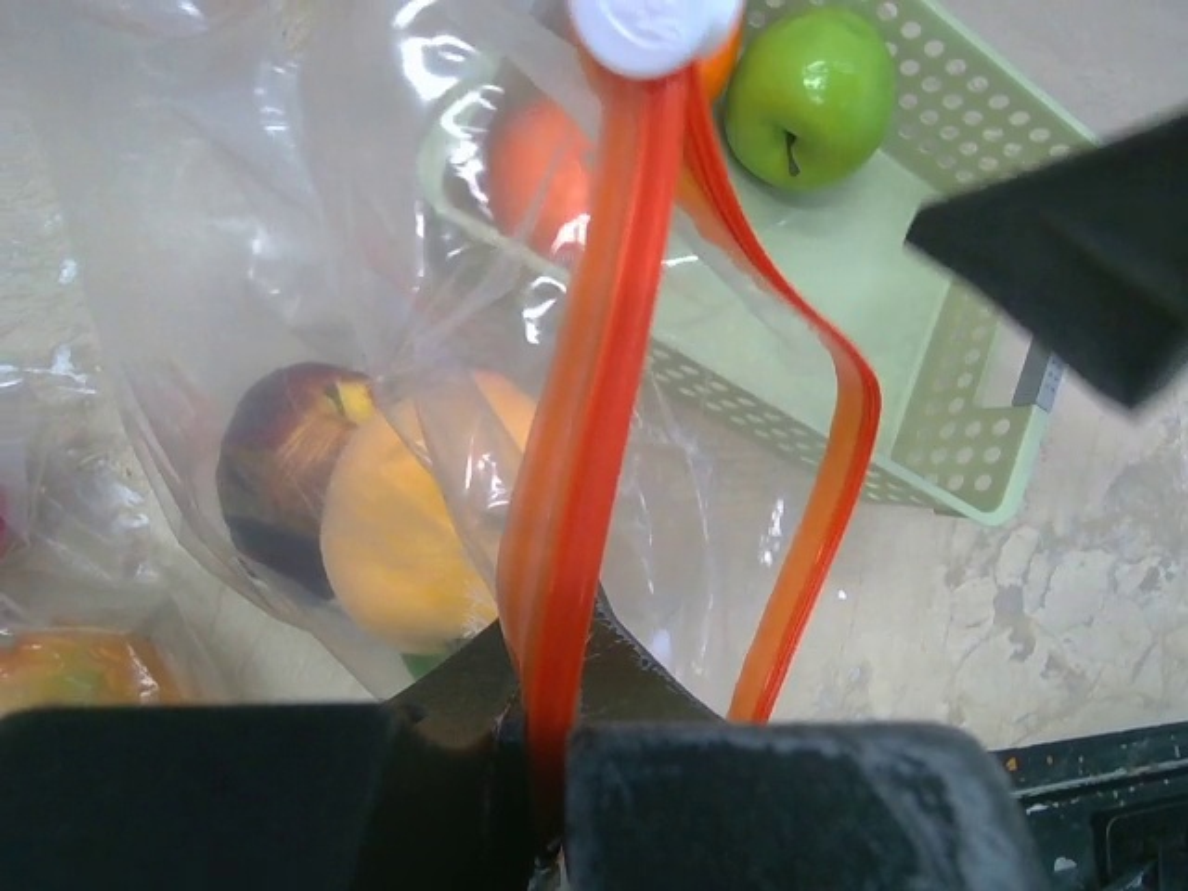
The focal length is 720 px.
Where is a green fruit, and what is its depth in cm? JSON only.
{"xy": [810, 101], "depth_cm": 32.1}
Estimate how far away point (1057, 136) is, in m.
0.358
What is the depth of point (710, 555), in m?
0.366
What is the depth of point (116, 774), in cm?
3.1
